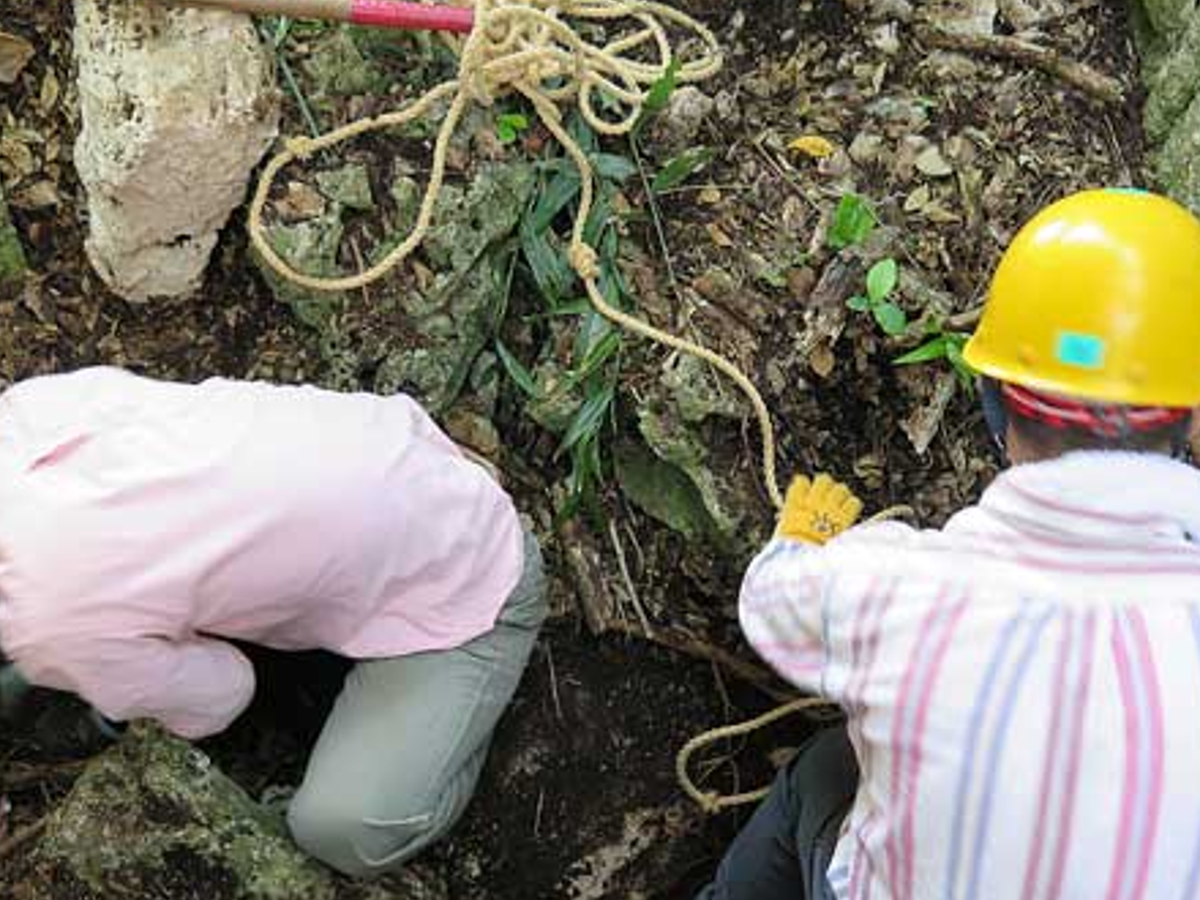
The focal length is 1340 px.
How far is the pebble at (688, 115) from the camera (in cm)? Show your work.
Opposite edges: (699, 88), (663, 141)
Physical size ≈ 14.2 cm
Apparent size = √((699 − 663)² + (141 − 88)²) = 64 px
Distance = focal length × physical size / apparent size = 1340 × 14.2 / 64 = 297.3 cm
